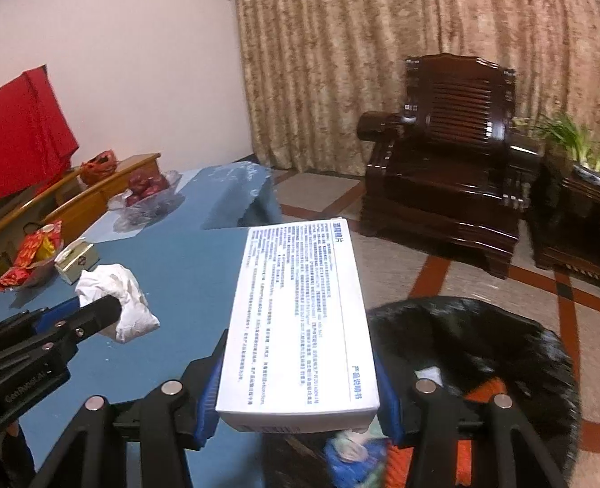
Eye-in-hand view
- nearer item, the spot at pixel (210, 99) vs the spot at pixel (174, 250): The spot at pixel (174, 250).
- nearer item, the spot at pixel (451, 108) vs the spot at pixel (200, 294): The spot at pixel (200, 294).
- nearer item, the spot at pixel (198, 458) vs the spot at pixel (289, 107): The spot at pixel (198, 458).
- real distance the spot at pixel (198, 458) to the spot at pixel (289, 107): 96.4 inches.
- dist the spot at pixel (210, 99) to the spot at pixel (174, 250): 80.8 inches.
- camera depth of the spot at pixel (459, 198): 40.4 inches.
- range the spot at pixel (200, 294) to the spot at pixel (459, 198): 42.2 inches.
